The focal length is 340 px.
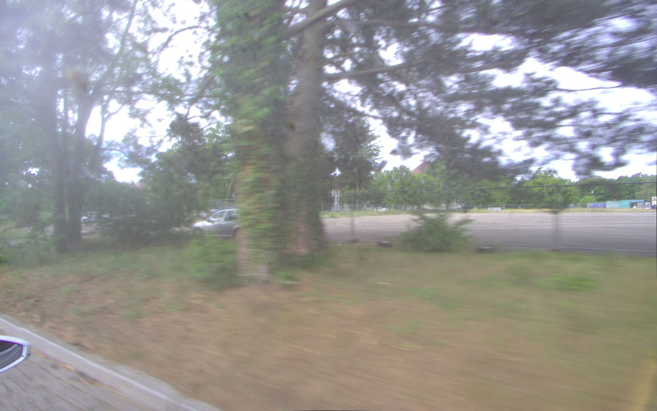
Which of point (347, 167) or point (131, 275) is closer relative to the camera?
point (131, 275)

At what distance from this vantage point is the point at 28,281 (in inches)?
232

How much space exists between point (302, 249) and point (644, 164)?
7.69 m

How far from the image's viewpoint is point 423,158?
1288 cm

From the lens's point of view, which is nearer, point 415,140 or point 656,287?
point 656,287

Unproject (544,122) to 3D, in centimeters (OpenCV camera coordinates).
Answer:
(462, -184, 721)

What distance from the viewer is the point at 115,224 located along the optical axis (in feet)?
37.4

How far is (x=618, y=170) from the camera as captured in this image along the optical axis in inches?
325

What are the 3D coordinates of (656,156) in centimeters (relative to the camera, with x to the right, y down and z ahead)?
(685, -112, 703)

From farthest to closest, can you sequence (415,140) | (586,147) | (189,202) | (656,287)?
(415,140)
(189,202)
(586,147)
(656,287)

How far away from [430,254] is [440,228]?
1.26m

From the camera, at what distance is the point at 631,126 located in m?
6.97

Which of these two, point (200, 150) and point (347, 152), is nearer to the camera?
point (200, 150)

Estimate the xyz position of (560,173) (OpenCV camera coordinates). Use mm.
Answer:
(5311, -851, 7708)

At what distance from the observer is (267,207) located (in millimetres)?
4804

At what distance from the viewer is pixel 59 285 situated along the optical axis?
5813 millimetres

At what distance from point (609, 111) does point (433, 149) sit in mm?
7634

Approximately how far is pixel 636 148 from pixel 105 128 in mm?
16206

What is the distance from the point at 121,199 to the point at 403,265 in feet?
31.7

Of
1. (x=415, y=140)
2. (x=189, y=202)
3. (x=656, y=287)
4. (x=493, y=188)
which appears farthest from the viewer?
(x=415, y=140)

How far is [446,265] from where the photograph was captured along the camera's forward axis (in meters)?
6.79

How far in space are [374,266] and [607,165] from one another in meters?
5.98

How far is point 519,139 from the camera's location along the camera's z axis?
828cm
